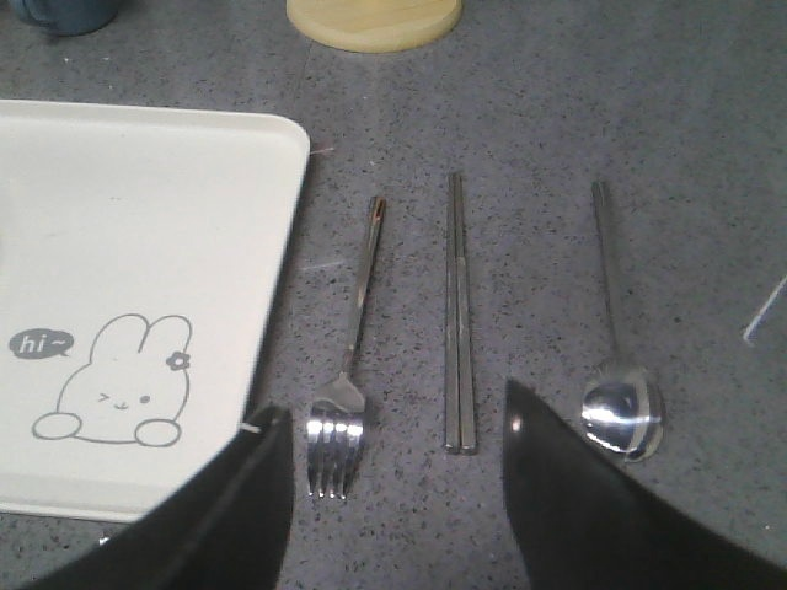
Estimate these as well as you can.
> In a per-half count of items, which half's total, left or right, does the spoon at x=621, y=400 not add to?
left
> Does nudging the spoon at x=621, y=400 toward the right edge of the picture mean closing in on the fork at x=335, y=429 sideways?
no
